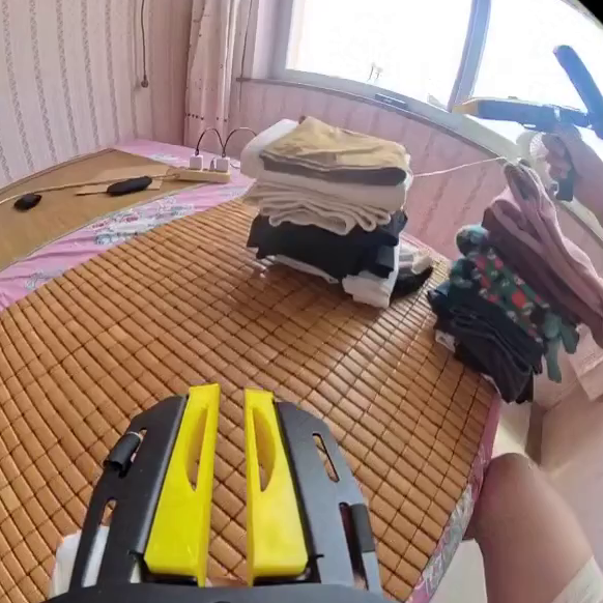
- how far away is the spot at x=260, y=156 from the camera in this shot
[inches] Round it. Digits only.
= 20
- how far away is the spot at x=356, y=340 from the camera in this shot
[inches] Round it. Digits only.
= 21
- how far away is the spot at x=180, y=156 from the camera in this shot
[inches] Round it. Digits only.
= 48
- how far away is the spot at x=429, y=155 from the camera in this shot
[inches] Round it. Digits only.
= 51
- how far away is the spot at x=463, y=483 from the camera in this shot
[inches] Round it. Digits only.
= 15
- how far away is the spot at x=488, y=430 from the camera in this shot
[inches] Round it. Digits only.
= 18
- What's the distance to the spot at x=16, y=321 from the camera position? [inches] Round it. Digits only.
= 15
